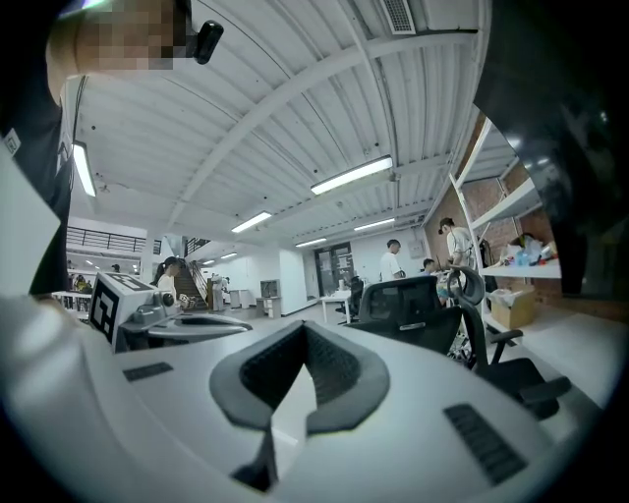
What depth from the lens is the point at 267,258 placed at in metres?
4.593

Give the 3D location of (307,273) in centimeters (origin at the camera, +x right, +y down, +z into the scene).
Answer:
(-1.5, 82.4, 498.8)

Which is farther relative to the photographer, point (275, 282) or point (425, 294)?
point (275, 282)

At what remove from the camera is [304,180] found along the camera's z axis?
2399 mm

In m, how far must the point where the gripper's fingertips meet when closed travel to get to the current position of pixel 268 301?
4.771

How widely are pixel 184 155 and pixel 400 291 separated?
2.540 m

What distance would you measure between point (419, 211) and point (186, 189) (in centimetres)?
553.1

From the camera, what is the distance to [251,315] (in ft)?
14.717

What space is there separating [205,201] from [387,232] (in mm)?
4785

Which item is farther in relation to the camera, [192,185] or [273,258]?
[273,258]

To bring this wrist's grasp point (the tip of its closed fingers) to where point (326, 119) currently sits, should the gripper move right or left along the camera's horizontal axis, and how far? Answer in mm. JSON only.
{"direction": "right", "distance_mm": 222}

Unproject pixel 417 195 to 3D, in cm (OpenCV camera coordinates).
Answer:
(270.6, -134.1, 307.6)

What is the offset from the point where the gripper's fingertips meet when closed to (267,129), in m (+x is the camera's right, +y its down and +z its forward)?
(-0.441, -1.414, 1.283)

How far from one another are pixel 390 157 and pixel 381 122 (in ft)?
1.480

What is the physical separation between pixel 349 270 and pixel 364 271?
465 millimetres

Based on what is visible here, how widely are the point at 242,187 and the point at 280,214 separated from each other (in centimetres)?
120.3

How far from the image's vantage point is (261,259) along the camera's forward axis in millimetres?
4648

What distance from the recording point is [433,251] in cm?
356.1

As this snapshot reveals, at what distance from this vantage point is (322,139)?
1617 mm

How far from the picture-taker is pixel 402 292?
43.2 cm

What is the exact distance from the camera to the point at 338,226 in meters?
4.483

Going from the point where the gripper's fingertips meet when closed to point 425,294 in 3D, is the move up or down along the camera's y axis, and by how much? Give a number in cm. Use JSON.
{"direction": "down", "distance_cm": 10.4}

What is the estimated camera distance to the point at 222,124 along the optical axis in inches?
46.81

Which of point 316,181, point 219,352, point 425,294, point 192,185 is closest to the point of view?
point 219,352

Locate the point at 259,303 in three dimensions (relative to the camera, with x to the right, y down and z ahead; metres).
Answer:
(-1.585, 1.798, 4.694)

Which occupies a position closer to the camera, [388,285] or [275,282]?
[388,285]

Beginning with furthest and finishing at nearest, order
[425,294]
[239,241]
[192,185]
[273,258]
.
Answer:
[273,258]
[239,241]
[192,185]
[425,294]
